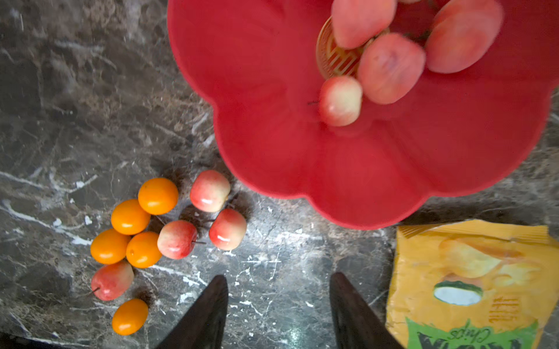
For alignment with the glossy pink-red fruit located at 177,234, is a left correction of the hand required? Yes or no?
Yes
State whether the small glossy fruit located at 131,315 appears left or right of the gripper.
Left
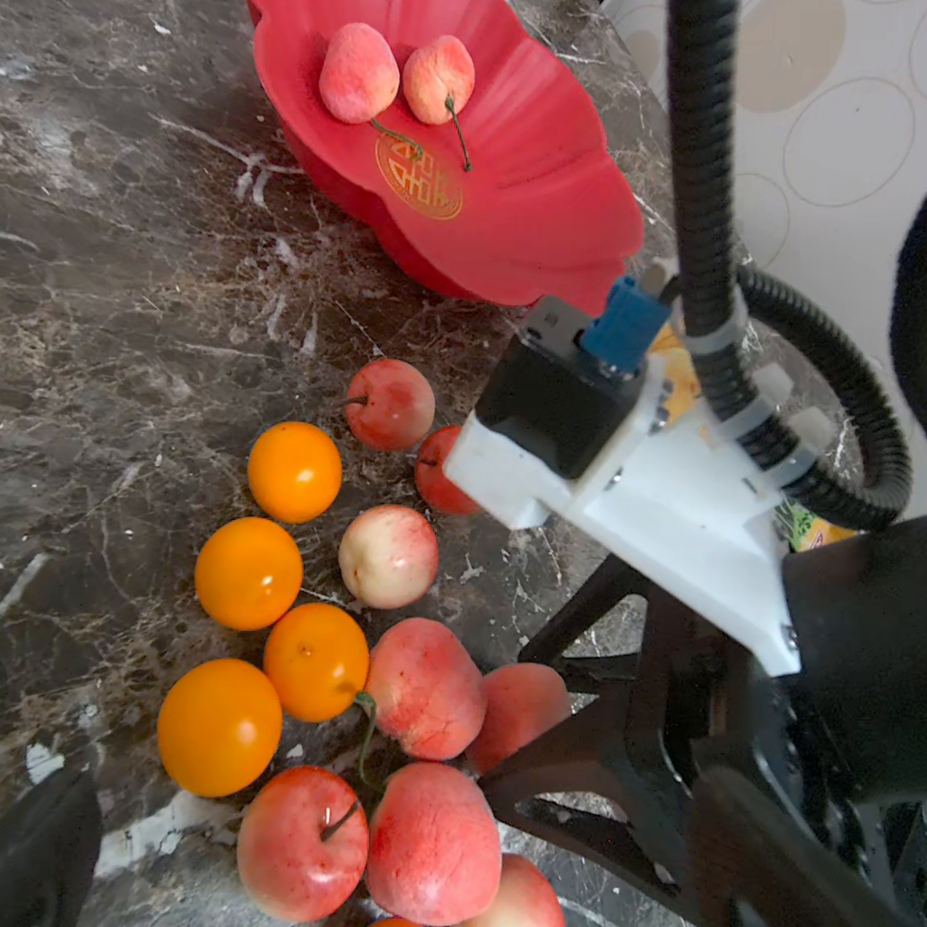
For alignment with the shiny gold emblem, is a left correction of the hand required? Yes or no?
No
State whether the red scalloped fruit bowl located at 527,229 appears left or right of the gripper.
Right
